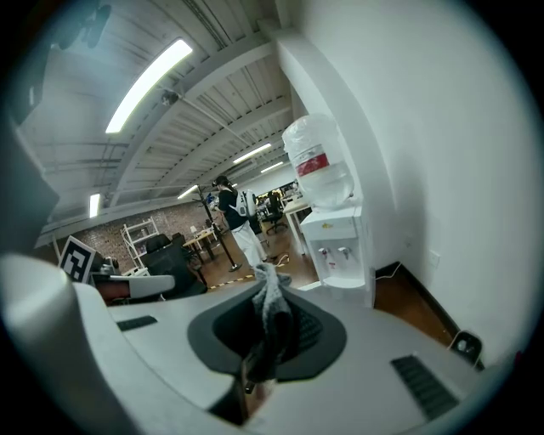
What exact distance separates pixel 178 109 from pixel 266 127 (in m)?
2.511

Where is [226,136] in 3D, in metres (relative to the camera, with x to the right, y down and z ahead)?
(-1.048, -1.857, 2.693)

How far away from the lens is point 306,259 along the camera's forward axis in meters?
1.866

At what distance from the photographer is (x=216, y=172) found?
4.197 meters

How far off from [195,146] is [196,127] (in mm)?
761

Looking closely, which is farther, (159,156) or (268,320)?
(159,156)

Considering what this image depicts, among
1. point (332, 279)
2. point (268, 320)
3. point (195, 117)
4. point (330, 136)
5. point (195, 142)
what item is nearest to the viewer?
point (268, 320)

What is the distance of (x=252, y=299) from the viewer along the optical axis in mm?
80

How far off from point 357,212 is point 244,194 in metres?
1.717

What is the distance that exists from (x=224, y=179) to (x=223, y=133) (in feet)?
5.234

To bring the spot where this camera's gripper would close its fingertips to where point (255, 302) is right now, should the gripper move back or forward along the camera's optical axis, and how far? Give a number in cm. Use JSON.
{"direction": "back", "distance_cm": 2.6}

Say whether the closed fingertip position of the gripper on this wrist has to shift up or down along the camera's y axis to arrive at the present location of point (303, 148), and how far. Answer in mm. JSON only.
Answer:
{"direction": "up", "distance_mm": 377}

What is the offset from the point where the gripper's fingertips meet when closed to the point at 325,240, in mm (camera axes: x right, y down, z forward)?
(294, 82, 538)

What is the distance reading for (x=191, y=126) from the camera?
6.711ft

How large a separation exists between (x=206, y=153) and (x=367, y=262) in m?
3.590

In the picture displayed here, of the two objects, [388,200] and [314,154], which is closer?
[314,154]

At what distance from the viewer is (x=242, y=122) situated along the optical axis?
2.551 m

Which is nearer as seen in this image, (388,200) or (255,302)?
(255,302)

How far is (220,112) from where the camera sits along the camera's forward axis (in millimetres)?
2090

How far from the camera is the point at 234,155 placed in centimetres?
399.8

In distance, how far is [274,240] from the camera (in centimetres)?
304.6

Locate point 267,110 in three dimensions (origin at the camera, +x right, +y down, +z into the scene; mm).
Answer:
(-78, -2328, 2430)

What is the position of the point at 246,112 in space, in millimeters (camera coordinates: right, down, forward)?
(-542, -2322, 2455)

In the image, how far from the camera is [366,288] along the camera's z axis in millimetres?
578

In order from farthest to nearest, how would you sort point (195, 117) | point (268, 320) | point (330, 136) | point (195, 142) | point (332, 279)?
point (195, 142) → point (195, 117) → point (332, 279) → point (330, 136) → point (268, 320)

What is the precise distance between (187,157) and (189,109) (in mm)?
1582

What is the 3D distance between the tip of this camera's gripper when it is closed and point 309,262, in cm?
188.3
